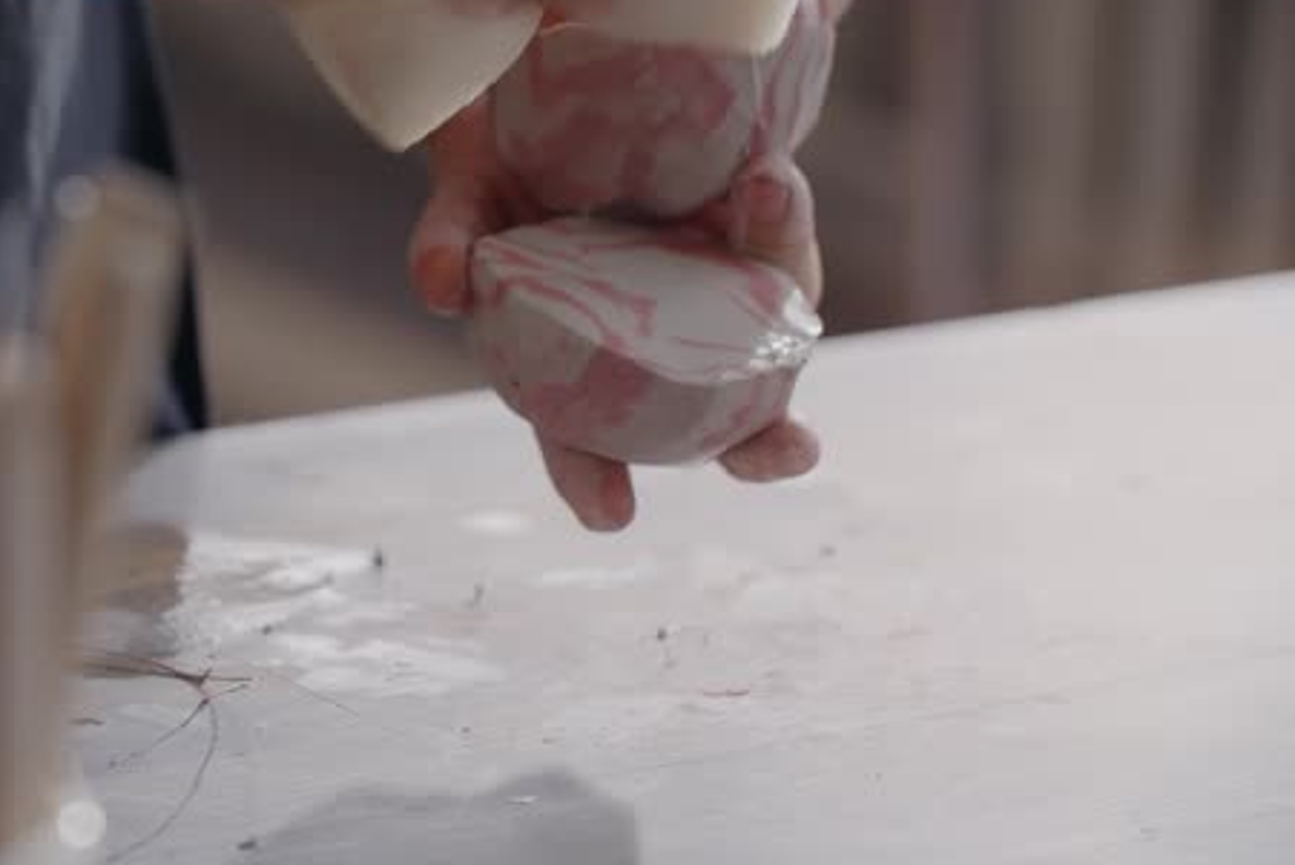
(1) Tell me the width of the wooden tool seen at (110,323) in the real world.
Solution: I'd estimate 26 millimetres.
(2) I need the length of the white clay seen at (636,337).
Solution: Approximately 96 millimetres.
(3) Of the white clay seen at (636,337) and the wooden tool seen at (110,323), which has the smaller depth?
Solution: The wooden tool, by the look of it.
